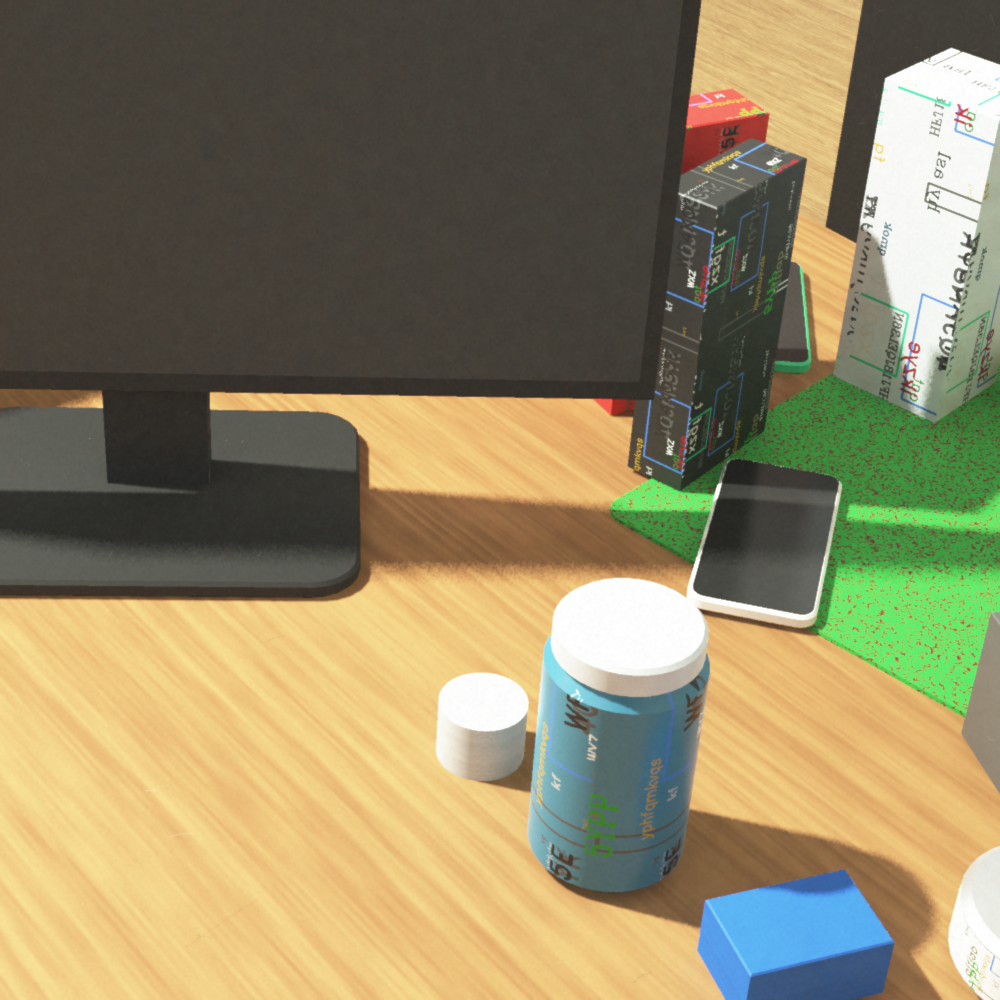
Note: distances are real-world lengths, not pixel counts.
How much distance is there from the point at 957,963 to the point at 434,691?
0.28m

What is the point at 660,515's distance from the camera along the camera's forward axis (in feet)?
3.70

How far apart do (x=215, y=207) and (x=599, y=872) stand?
0.38m

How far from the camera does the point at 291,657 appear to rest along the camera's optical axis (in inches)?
39.74

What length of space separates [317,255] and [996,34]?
5.843 ft

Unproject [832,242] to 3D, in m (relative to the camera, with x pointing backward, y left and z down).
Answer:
(-1.424, -0.233, -0.181)

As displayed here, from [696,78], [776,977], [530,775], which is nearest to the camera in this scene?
[776,977]

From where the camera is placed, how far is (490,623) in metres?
1.04

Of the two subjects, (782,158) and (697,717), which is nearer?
(697,717)

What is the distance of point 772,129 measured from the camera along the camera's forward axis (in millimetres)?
3267

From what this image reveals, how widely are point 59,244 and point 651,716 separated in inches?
15.81

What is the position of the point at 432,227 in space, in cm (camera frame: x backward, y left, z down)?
(-102.2, 3.4, -13.7)

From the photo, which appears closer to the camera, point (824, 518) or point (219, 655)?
point (219, 655)

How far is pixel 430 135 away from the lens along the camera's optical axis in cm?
99.3

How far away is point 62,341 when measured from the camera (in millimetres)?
1045

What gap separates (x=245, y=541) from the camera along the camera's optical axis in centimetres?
107.1

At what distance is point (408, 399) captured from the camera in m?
1.22
